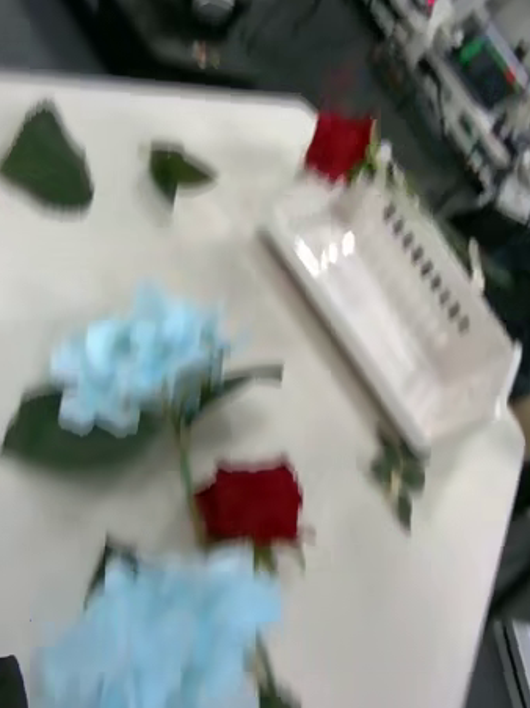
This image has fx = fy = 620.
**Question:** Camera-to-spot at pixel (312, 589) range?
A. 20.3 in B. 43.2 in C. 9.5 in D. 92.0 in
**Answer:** A

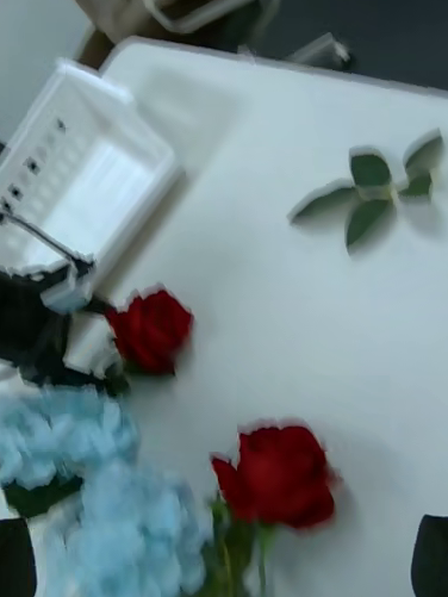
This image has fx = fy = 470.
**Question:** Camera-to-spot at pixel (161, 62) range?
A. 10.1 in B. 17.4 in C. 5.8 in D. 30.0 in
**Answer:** D

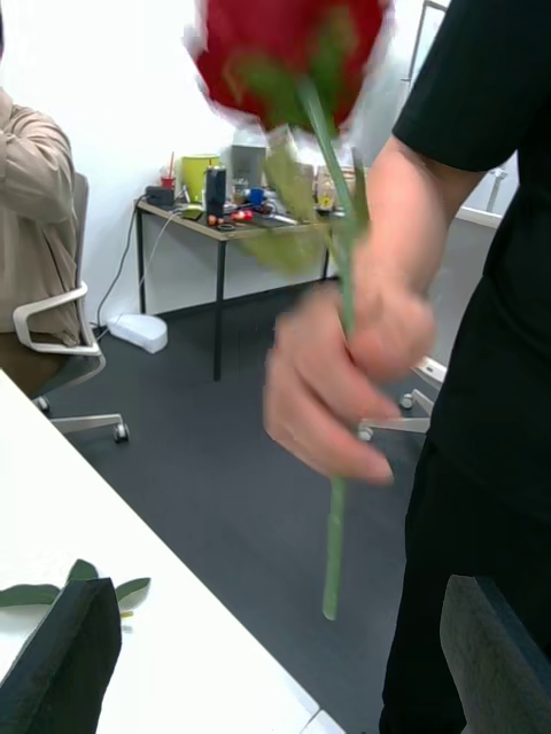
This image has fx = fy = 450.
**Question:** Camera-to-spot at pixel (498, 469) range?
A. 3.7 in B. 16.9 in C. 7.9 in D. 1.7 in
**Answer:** B

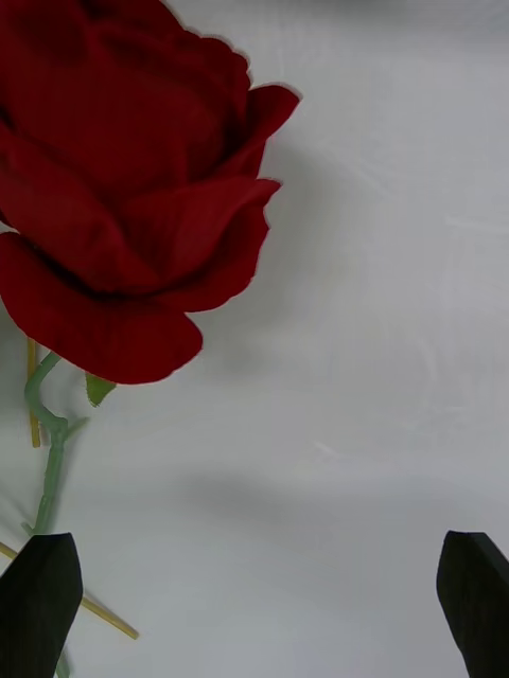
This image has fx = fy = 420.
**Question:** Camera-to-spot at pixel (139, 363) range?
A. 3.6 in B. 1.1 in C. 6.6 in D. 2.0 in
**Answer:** A

